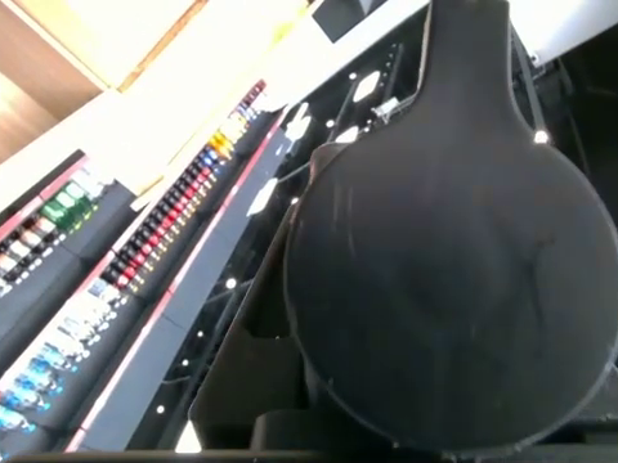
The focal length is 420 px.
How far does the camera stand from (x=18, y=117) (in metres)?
0.848

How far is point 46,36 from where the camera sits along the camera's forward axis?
0.781 m

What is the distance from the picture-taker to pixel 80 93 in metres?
0.841

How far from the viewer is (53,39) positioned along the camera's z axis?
2.573 ft

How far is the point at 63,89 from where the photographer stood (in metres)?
0.847

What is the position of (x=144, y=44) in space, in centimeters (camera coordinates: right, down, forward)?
(-28.0, -32.2, 74.8)

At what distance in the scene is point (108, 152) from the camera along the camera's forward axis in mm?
953

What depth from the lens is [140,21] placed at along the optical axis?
724 millimetres

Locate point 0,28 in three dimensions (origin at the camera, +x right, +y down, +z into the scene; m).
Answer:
(-0.541, -0.358, 0.791)

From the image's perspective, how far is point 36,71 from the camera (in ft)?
2.740

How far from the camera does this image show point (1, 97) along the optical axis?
838mm

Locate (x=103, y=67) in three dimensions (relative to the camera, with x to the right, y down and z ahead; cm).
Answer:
(-37.2, -30.0, 80.0)
